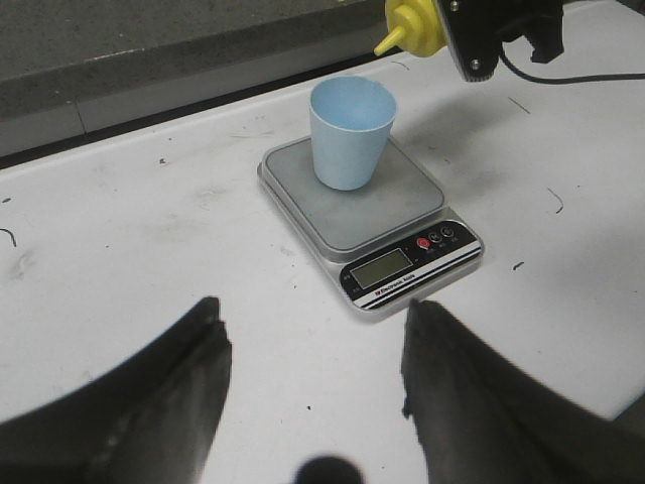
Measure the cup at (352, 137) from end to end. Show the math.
True size ≈ 10.0 cm
Edges: (352, 76), (352, 189)
Size in pixels = 189 − 76 = 113 px
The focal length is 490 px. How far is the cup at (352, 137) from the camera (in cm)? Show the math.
Depth = focal length × true size / size in pixels = 490 × 10.0 / 113 = 43.4 cm
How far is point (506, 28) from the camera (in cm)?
35.7
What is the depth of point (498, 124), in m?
0.609
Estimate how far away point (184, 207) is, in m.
0.485
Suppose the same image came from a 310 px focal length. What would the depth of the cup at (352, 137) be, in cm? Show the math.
Depth = focal length × true size / size in pixels = 310 × 10.0 / 113 = 27.4 cm
